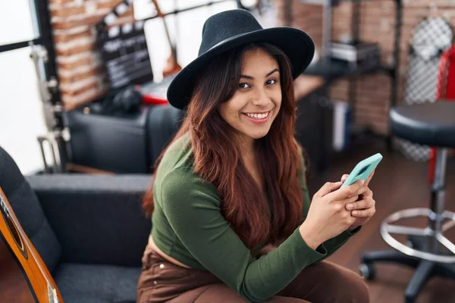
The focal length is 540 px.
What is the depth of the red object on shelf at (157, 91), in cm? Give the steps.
Edge pixels: (138, 90), (175, 77)
True size ~ 17.9 cm
Size in pixels = sqrt((175 - 138)**2 + (90 - 77)**2) = 39 px
Distance = focal length * true size / size in pixels = 540 * 17.9 / 39 = 247.8 cm
